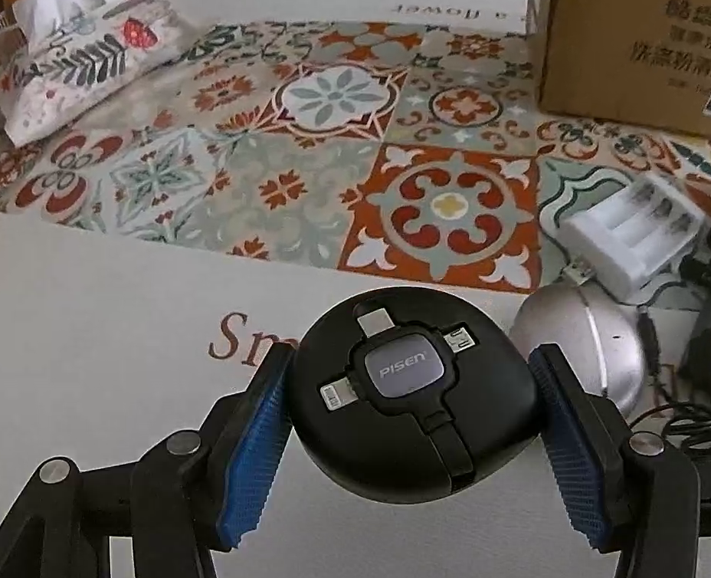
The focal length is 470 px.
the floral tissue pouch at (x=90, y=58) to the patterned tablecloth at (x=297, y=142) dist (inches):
8.8
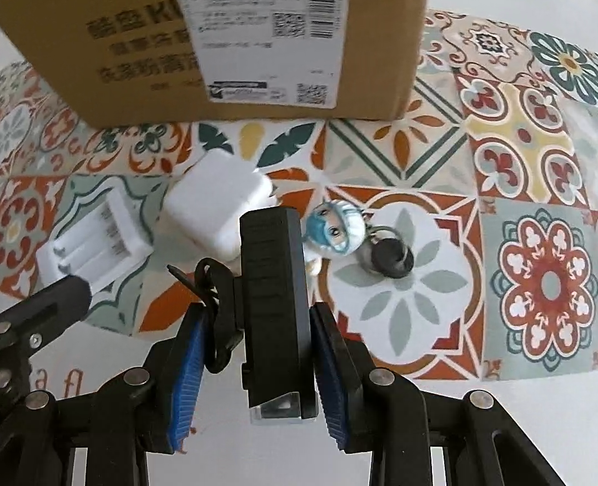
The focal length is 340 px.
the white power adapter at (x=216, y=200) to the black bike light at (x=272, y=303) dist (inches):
2.9
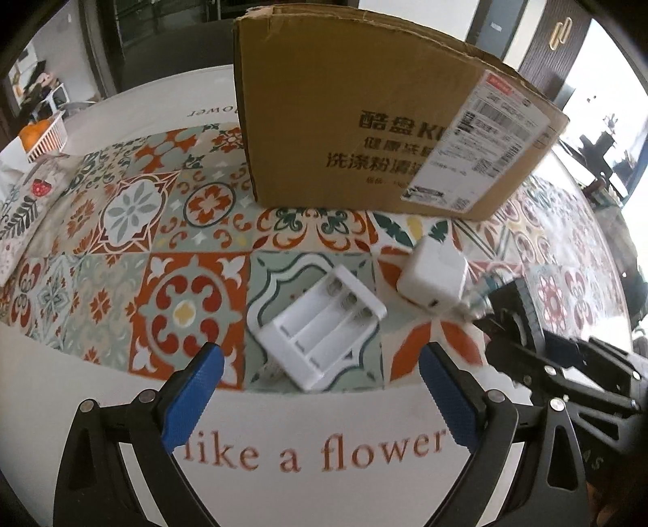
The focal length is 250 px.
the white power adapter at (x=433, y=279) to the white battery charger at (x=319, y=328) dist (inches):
3.2
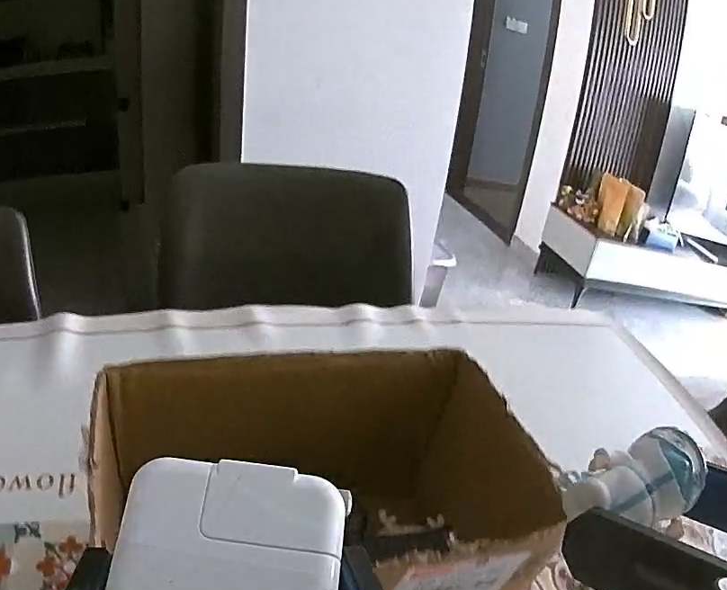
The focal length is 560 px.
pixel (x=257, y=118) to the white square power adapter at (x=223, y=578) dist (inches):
54.6
